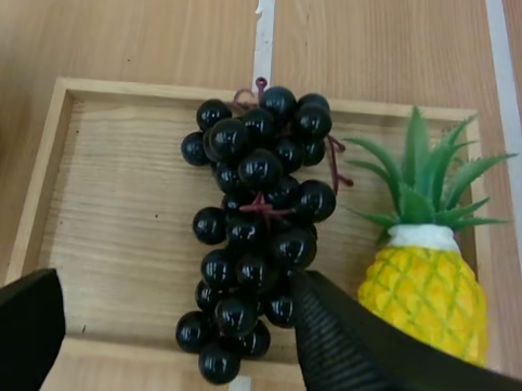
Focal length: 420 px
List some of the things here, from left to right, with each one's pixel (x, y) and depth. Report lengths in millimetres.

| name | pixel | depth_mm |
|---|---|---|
| wooden tray | [113, 199] | 258 |
| black grape bunch | [263, 231] | 208 |
| yellow toy pineapple | [419, 283] | 184 |

